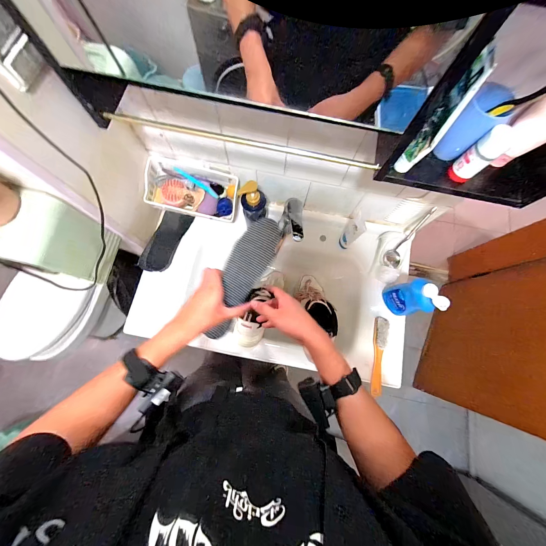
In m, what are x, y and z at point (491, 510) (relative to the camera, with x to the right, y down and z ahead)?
(1.034, 1.125, 1.127)

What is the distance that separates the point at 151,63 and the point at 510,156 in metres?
2.163

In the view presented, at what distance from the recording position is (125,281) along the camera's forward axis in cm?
84.4

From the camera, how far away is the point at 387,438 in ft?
1.082

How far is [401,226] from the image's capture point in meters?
0.748

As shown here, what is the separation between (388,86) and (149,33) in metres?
1.789

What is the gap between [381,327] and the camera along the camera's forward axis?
2.277 ft

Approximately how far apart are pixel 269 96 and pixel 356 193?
13.02 inches

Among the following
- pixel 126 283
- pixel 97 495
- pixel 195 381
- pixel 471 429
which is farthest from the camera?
pixel 471 429

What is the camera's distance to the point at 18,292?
3.304 feet

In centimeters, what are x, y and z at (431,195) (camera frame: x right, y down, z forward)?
(39.4, -19.1, 58.9)

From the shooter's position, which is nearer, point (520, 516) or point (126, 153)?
point (126, 153)

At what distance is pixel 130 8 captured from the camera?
1389mm

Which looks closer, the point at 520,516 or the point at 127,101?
the point at 127,101

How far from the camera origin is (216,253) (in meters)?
0.815

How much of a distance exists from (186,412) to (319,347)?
0.304 metres

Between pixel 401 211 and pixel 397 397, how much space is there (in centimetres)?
128.0

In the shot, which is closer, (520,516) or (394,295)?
(394,295)

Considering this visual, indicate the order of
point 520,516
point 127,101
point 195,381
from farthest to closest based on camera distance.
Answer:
point 520,516 > point 195,381 > point 127,101

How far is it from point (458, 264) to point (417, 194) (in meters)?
1.171

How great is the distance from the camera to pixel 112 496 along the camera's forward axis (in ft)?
0.805

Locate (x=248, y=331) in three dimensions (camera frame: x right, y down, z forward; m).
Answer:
(-0.067, 0.159, 0.648)

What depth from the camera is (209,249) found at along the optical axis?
0.798 metres
